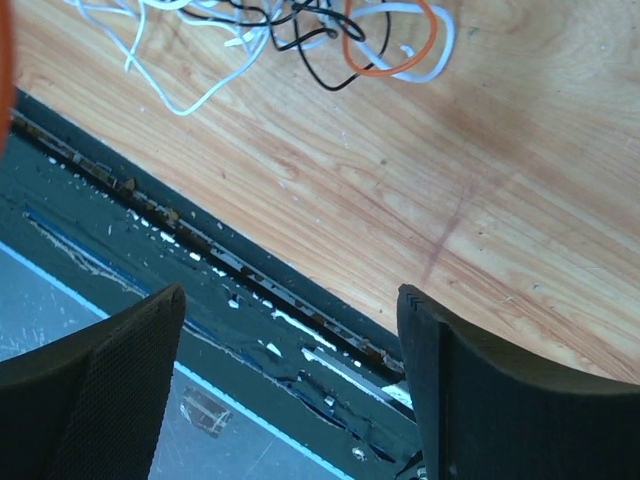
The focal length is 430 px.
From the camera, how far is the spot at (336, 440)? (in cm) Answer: 33.0 centimeters
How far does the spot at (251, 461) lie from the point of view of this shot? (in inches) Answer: 15.7 inches
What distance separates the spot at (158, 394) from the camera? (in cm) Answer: 11.9 centimeters
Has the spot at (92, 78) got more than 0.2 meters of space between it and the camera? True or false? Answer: true
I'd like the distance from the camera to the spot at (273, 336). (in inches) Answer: 11.9 inches
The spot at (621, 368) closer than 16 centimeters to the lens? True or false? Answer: false
